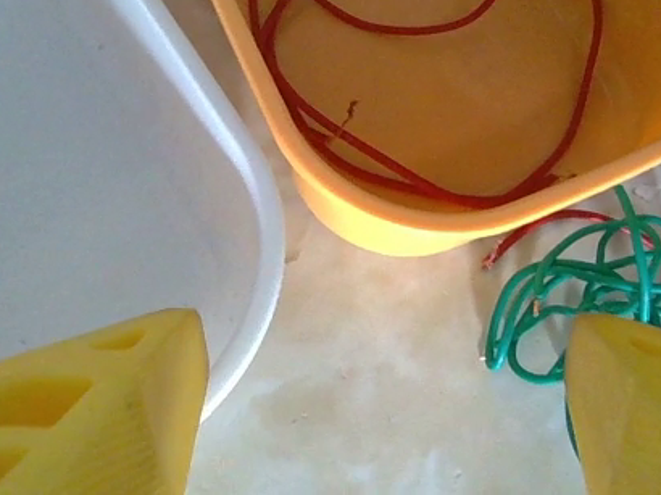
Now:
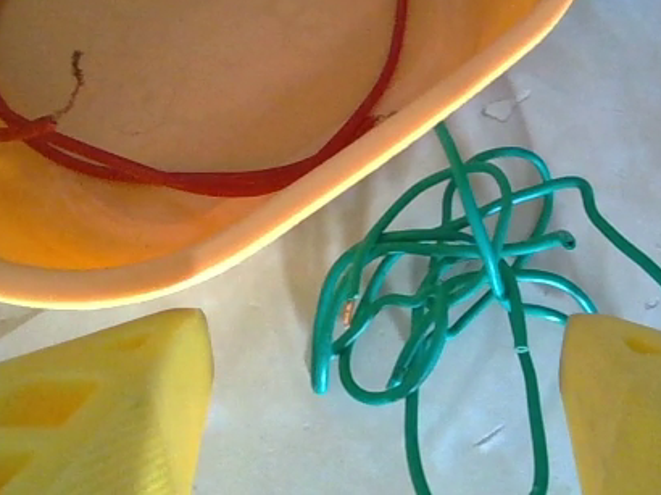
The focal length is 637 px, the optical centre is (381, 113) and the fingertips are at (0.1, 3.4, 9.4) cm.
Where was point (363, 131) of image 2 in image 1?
[547, 184]
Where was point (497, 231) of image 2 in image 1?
[646, 273]
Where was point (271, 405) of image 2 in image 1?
[451, 371]
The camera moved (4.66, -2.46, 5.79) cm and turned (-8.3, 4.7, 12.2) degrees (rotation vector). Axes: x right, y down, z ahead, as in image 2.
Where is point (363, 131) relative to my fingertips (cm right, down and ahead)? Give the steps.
Same point in image 1: (547, 184)
Lens distortion: small
Without the rotation = (547, 184) rotated by (8.3, -4.7, -12.2) degrees = (494, 61)
Parallax in x = 494 − 363 = 131 px
Pixels from centre = 494 − 381 = 113 px
Depth = (focal length × move right − pixels from centre × move ahead) ÷ parallax = (637 × 4.66 − 113 × 5.79) ÷ 131 = (2968.42 − 654.27) ÷ 131 = 2314.15 ÷ 131 = 17.7 cm
Right of the camera = (x − centre x) × depth ÷ focal length = (363 − 381) × 17.7 ÷ 637 = -0.5 cm
Down from the camera = (y − centre y) × depth ÷ focal length = (131 − 113) × 17.7 ÷ 637 = 0.5 cm
From the fingertips = (right, down, depth) − fingertips = (-0.5, 0.5, 17.7) − (0.1, 3.4, 9.4) = (-0.6, -2.9, 8.3) cm
Would closing now pinch that exact spot? no
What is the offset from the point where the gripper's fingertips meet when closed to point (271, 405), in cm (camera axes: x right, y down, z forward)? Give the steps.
Same point in image 1: (451, 371)
Lens distortion: small
Without the rotation = (451, 371) rotated by (8.3, -4.7, -12.2) degrees = (437, 254)
Parallax in x = 437 − 271 = 166 px
Pixels from centre = 437 − 381 = 56 px
Depth = (focal length × move right − pixels from centre × move ahead) ÷ parallax = (637 × 4.66 − 56 × 5.79) ÷ 166 = (2968.42 − 324.24) ÷ 166 = 2644.18 ÷ 166 = 15.9 cm
Right of the camera = (x − centre x) × depth ÷ focal length = (271 − 381) × 15.9 ÷ 637 = -2.7 cm
Down from the camera = (y − centre y) × depth ÷ focal length = (405 − 113) × 15.9 ÷ 637 = 7.3 cm
From the fingertips = (right, down, depth) − fingertips = (-2.7, 7.3, 15.9) − (0.1, 3.4, 9.4) = (-2.8, 3.9, 6.5) cm
Would closing now pinch that exact spot? no
